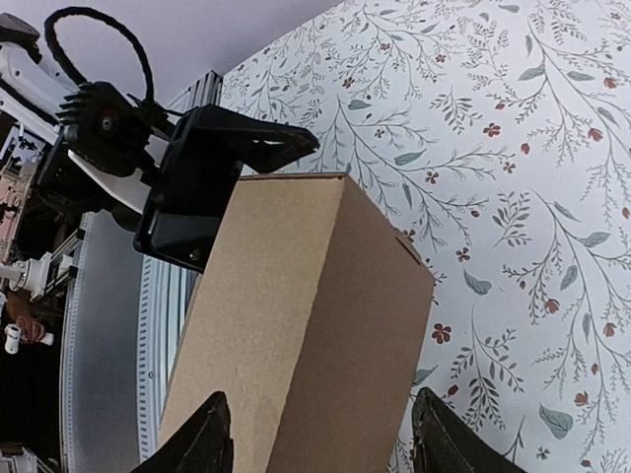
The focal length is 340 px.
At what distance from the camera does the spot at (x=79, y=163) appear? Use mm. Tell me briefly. Close to 147 mm.
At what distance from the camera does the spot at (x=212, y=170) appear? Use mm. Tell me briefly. Close to 213 mm.
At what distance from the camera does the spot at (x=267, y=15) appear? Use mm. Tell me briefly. Close to 559 mm.
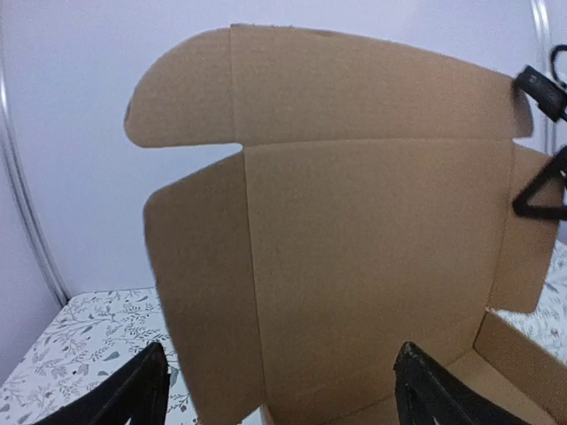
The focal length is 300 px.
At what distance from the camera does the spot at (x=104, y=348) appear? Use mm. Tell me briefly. Close to 414 mm.
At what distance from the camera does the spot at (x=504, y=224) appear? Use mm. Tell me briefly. Close to 236 mm.
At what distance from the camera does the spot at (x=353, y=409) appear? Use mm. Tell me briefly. Close to 235 mm.
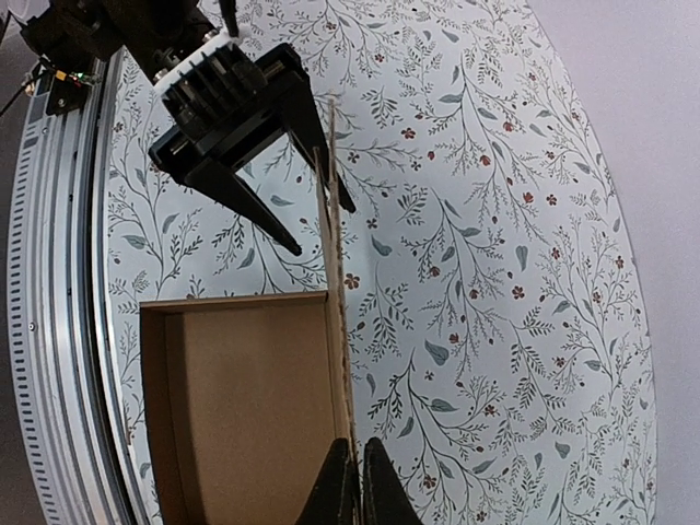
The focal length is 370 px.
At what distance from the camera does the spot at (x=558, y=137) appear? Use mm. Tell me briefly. Close to 474 mm.
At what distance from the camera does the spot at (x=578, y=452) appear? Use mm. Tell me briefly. Close to 383 mm.
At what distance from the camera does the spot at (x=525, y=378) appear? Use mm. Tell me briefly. Close to 396 mm.
